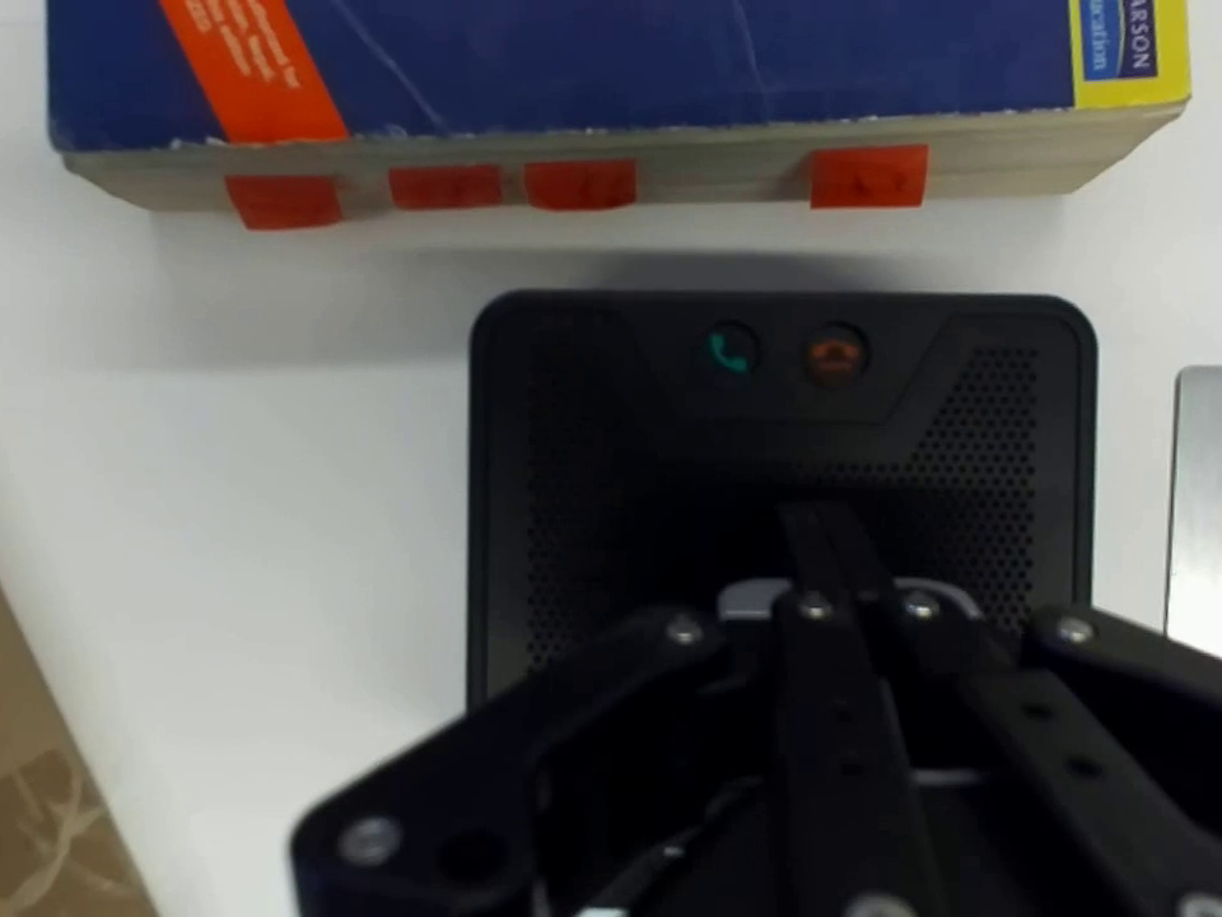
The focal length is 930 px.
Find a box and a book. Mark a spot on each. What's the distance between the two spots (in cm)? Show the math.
Box: at (621, 383), depth ≈ 17.8 cm
Book: at (583, 69), depth ≈ 20.2 cm
Gap in the image plane ≈ 7.1 cm
Depth gap = 20.2 - 17.8 = 2.4 cm
Distance = √(gap in the image plane² + depth gap²) = √(7.1² + 2.4²) = 7.5 cm
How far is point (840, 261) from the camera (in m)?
0.248
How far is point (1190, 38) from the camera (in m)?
0.244
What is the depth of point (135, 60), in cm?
20.1
